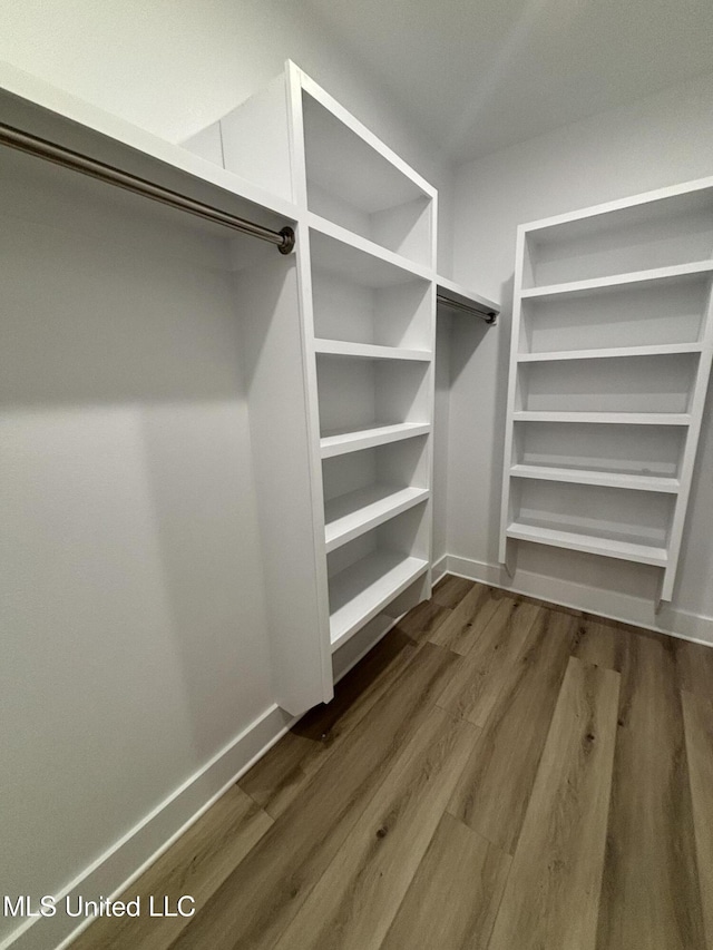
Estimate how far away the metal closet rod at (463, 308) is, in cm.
202.9
